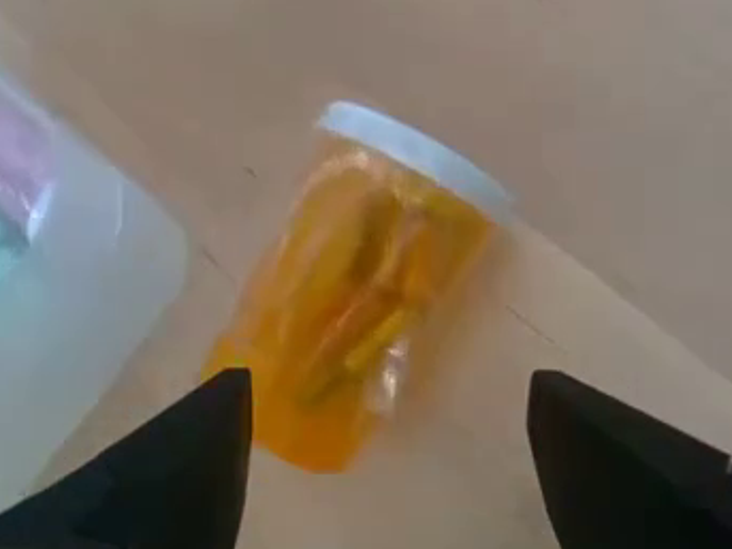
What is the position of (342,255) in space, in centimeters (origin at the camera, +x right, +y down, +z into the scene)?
(-0.5, -0.4, 13.3)

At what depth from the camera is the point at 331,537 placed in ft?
0.540

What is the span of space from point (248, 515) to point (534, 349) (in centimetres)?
8.1

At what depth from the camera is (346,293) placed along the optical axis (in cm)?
13.3

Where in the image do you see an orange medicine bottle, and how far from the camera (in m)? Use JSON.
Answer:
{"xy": [359, 300], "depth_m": 0.133}

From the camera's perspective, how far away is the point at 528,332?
0.530ft

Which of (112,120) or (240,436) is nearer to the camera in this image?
(240,436)

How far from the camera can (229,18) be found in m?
0.196

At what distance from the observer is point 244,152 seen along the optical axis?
188 mm

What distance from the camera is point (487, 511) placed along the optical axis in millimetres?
157

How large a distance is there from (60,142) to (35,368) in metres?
0.068

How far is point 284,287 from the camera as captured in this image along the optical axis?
135 mm

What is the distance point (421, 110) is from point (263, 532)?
0.113 metres

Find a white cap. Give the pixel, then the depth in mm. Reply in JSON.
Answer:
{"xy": [412, 157], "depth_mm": 135}

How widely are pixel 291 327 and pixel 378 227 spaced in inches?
1.01

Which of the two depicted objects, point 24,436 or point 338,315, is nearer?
point 338,315

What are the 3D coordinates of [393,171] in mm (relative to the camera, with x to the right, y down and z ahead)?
(5, -20, 134)

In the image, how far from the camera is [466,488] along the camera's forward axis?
6.27 inches
